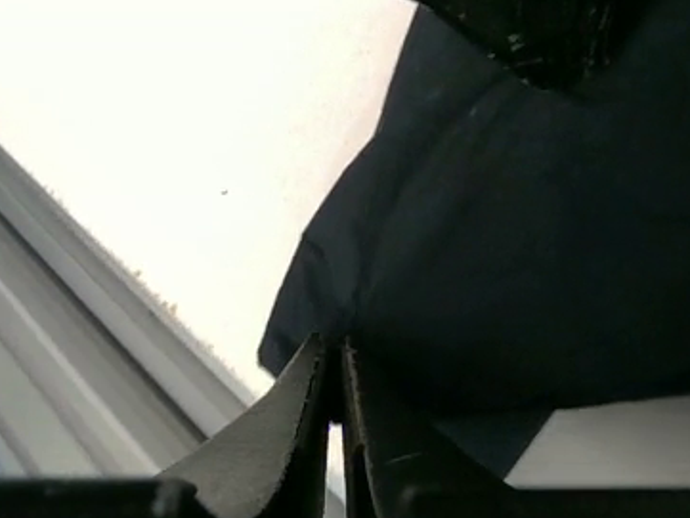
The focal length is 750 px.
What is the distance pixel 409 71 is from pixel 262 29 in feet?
0.168

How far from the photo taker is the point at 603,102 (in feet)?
0.411

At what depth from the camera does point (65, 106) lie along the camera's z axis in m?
0.239

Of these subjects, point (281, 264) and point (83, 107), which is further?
point (83, 107)

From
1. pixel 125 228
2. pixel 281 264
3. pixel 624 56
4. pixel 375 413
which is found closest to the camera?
pixel 375 413

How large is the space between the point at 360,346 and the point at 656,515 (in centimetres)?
12.2

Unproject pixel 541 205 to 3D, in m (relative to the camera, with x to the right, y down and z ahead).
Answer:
(0.035, -0.010, 0.134)

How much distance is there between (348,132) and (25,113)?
0.458 feet

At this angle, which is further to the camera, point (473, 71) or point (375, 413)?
point (473, 71)

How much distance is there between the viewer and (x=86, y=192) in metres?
0.232

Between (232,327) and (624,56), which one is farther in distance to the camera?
(232,327)

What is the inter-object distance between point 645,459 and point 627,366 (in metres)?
0.018

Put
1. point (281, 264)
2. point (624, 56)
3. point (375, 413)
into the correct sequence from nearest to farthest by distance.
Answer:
point (375, 413), point (624, 56), point (281, 264)

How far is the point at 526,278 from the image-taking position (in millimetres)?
137

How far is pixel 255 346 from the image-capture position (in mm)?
189

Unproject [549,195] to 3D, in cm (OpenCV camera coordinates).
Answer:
(3.6, -1.1, 13.2)

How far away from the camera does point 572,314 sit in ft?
0.435

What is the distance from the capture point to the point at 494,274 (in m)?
0.140

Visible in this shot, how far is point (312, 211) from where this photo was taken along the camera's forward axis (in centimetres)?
17.6

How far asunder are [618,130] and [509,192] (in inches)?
0.86

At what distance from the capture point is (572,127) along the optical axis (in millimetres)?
129

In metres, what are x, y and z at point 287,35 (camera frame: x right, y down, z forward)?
(-0.014, -0.054, 0.180)
